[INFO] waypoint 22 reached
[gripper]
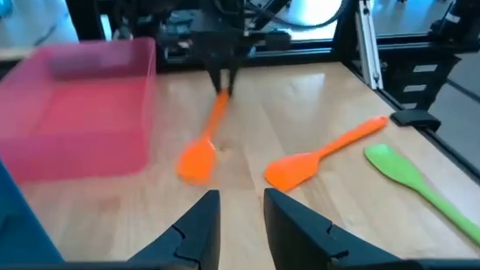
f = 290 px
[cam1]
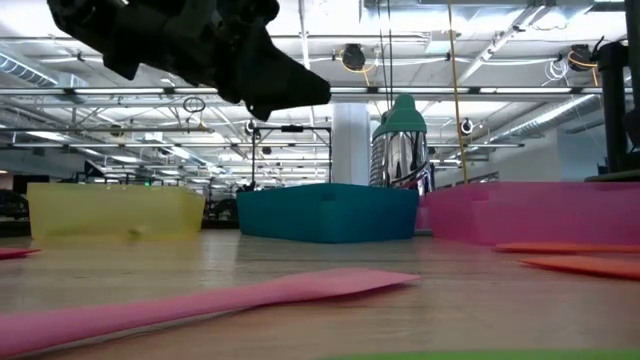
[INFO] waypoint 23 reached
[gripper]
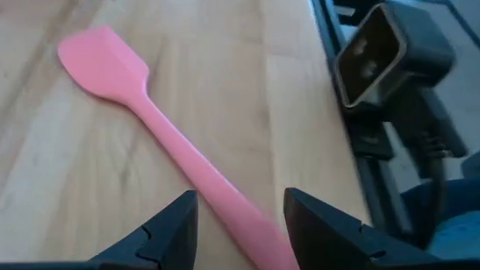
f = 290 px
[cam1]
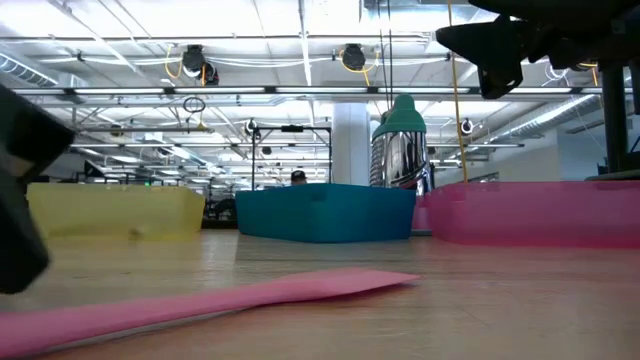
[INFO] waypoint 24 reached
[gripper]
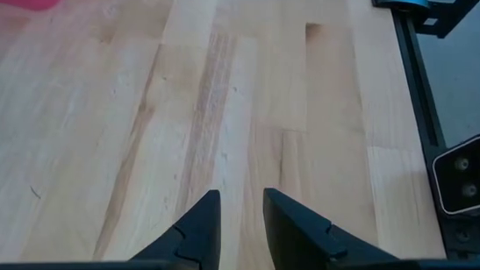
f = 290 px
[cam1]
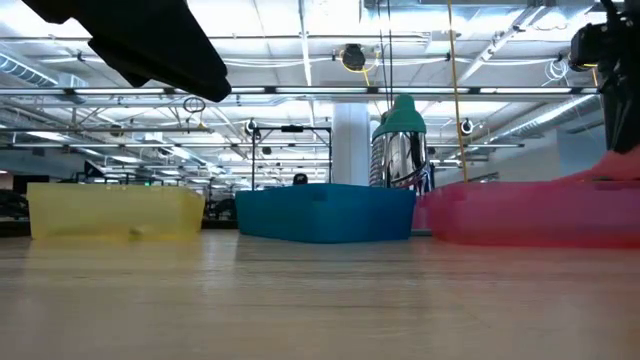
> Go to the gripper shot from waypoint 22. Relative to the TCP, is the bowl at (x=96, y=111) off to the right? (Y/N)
N
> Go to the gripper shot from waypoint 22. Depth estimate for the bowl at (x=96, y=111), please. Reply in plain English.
About 417 millimeters from the camera.
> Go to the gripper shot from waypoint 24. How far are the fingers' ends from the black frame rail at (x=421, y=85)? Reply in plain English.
243 millimeters.
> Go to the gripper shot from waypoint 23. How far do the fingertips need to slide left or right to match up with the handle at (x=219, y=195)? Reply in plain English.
Close to 7 millimeters left.
